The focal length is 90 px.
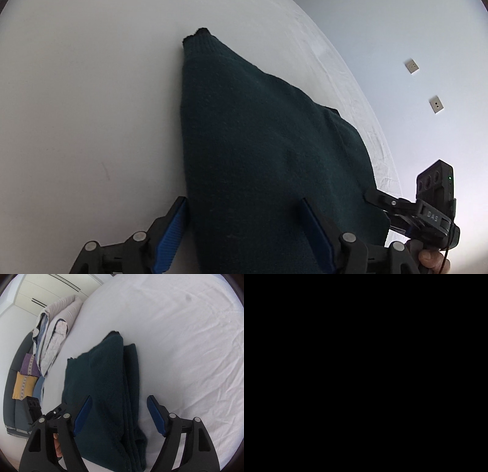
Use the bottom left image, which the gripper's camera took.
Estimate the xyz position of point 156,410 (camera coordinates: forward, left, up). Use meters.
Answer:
(0.082, -0.038, -0.038)

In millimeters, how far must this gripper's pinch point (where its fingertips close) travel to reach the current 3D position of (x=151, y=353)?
86

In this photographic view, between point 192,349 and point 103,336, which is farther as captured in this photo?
point 103,336

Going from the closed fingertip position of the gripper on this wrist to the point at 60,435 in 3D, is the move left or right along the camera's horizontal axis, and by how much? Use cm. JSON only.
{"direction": "left", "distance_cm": 4.2}

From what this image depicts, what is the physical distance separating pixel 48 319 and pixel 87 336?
0.468 meters

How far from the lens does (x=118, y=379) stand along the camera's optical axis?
0.455ft

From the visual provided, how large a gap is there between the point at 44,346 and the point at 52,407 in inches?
20.87

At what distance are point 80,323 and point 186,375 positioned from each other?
1.951ft

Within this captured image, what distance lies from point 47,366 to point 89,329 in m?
0.654

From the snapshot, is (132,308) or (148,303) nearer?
(148,303)

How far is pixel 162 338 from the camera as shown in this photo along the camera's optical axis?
0.455 feet

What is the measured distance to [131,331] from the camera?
19.3 cm

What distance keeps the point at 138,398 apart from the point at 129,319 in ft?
0.616

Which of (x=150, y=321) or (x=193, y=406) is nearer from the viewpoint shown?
(x=193, y=406)

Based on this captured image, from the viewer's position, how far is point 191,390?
0.291ft

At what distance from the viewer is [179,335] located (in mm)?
118

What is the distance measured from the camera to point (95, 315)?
0.378 meters

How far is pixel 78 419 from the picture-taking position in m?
0.070

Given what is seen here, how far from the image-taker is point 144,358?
0.496 feet

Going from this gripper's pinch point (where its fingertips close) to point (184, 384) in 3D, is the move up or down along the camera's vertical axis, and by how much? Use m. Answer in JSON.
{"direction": "up", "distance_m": 0.021}

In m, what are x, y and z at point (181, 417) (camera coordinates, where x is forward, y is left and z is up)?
(0.087, -0.078, -0.057)

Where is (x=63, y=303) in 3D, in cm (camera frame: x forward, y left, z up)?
(60.0, 52.4, 65.6)

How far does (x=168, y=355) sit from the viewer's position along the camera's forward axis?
12.4 cm

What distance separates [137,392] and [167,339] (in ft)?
0.316

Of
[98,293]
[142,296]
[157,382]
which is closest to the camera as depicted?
[157,382]

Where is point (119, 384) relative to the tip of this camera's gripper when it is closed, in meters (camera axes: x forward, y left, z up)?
(0.007, 0.000, 0.018)

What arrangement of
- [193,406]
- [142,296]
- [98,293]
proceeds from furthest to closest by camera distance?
[98,293] → [142,296] → [193,406]
